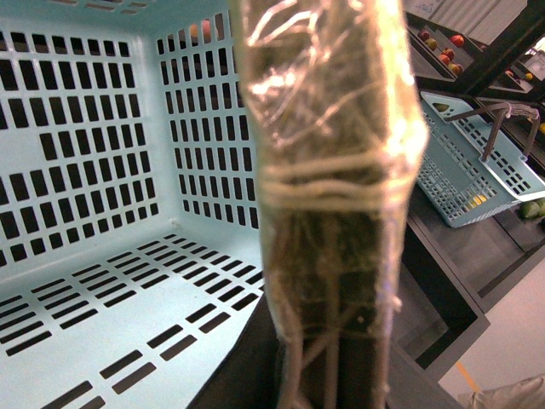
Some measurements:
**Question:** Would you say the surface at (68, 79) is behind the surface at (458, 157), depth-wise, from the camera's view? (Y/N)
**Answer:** N

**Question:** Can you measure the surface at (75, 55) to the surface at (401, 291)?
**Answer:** 69.0 cm

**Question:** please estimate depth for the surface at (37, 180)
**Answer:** 25.8 cm

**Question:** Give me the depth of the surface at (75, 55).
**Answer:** 25.8 cm

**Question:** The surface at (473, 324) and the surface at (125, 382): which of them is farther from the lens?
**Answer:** The surface at (473, 324)

